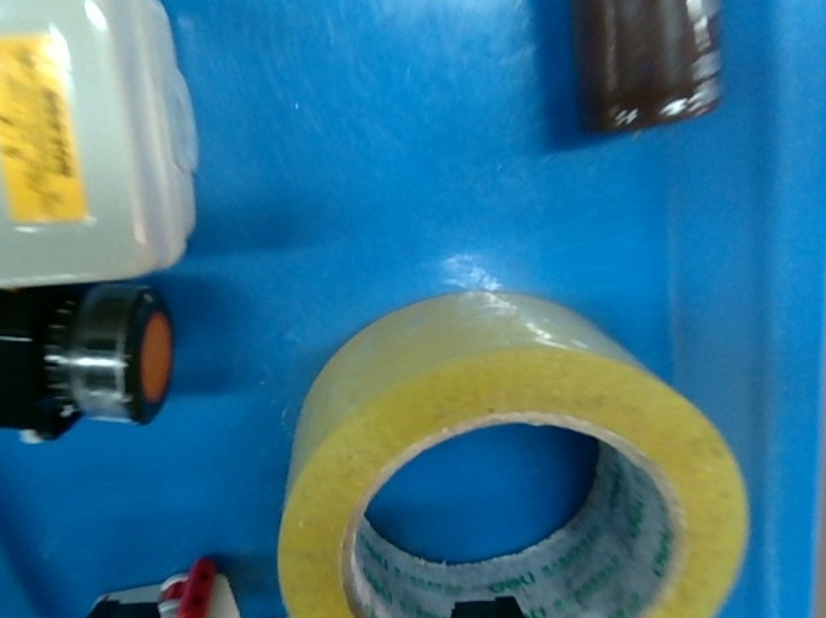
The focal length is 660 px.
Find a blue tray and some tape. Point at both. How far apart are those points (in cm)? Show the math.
Blue tray: pixel (397, 154), depth: about 16.5 cm
Tape: pixel (625, 585), depth: about 17.7 cm
Offset in the image plane: about 12.9 cm
Depth offset = 17.7 - 16.5 = 1.2 cm
Total distance = sqrt(offset in the image plane^2 + depth offset^2) = sqrt(12.9^2 + 1.2^2) = 13.0 cm
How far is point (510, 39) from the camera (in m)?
0.155
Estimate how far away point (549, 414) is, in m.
0.142
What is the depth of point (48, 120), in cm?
11.2
